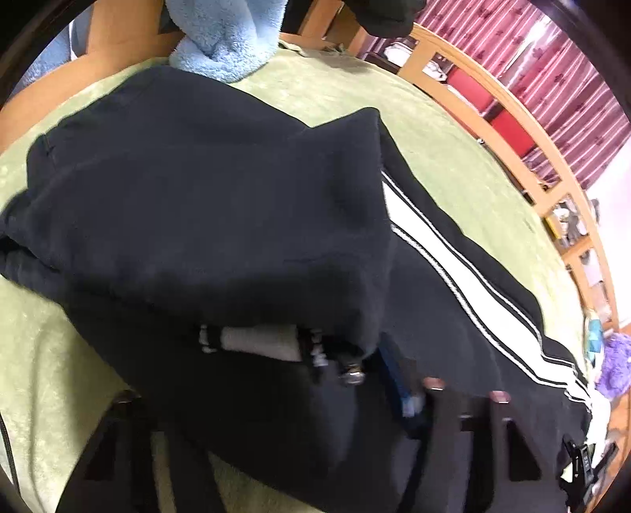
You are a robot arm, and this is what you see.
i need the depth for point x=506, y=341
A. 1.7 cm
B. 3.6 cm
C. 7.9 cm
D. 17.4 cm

D.

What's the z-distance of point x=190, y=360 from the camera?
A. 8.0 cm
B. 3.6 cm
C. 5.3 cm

A.

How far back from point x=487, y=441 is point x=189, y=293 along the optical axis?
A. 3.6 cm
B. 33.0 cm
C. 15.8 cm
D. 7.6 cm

A.

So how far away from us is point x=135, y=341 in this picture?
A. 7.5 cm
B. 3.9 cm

A.

